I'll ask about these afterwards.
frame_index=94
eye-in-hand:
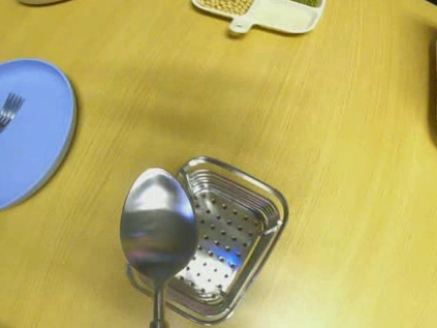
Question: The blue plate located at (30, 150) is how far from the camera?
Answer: 324 mm

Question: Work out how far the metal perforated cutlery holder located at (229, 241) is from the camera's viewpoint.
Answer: 283 mm

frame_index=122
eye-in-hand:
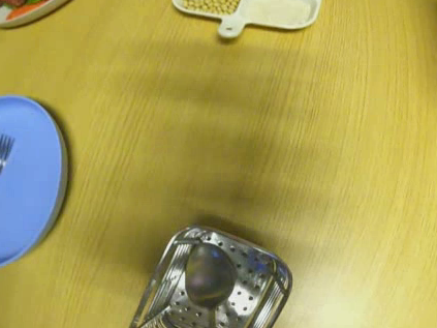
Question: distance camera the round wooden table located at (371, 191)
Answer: 276 mm

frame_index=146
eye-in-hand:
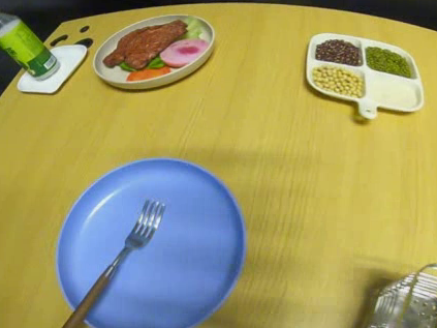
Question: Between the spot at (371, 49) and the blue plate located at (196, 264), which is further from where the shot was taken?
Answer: the spot at (371, 49)

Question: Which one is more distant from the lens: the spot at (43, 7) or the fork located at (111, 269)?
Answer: the spot at (43, 7)

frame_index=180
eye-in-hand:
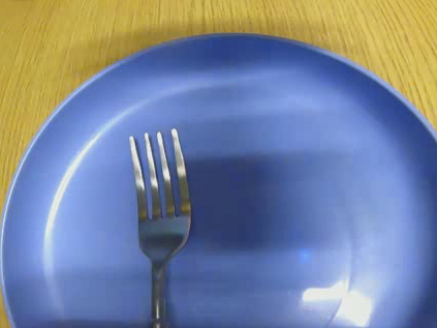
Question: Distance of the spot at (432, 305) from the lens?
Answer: 108 mm

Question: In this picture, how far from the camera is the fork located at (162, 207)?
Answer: 148 mm

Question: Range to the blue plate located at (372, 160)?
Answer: 141 mm

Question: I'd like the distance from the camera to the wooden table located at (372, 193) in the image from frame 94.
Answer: 308 mm

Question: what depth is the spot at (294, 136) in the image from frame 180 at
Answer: 151 mm

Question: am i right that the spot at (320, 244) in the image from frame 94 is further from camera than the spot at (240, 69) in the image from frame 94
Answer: no

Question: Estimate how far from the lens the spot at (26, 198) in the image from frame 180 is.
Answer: 142 mm

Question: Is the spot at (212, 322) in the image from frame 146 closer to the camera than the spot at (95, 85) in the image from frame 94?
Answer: yes

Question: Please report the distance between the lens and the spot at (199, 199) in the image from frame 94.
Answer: 290 mm

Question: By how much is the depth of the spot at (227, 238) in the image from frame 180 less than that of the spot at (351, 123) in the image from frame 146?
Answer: 252 mm

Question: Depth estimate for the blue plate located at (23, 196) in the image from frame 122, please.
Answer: 308 mm

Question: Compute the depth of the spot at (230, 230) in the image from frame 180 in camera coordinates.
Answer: 143 mm

